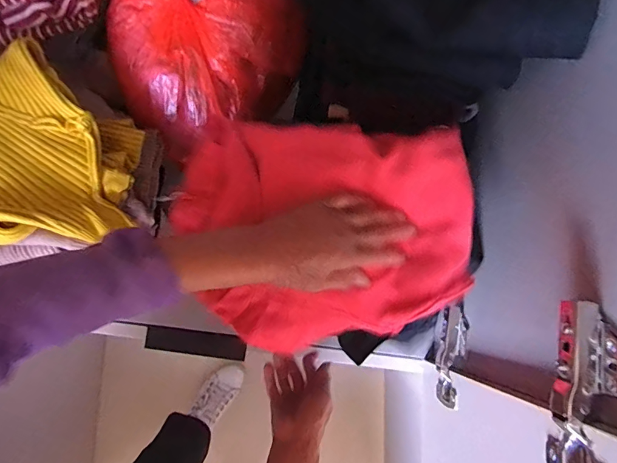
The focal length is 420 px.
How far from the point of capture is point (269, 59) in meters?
0.560

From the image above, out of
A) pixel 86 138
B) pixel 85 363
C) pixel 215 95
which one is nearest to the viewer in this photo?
pixel 86 138

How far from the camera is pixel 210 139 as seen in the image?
1.377 ft

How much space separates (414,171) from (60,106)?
14.91 inches

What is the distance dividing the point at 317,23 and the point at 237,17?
99 millimetres

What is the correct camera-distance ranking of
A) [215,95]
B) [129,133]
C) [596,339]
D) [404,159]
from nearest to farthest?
[596,339], [404,159], [129,133], [215,95]

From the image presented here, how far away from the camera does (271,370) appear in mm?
576

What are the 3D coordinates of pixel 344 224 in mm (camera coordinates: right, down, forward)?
(33, -6, 381)

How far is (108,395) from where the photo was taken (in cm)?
110.7

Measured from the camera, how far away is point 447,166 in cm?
39.5

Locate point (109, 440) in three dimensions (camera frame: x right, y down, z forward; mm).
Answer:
(-518, 543, 1089)

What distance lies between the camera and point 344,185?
40.2 centimetres

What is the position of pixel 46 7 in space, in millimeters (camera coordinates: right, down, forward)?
(-317, -271, 506)

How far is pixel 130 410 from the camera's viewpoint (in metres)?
1.120

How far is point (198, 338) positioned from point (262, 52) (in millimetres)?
425

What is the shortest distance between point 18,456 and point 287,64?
1104mm

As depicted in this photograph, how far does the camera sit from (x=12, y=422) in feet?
3.315

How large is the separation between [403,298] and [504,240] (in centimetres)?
15.0

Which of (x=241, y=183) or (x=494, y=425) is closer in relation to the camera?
(x=241, y=183)

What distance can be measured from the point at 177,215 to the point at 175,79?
20.0 cm

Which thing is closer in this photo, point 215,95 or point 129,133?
point 129,133

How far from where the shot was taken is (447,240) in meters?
0.397

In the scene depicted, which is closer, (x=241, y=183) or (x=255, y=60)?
(x=241, y=183)
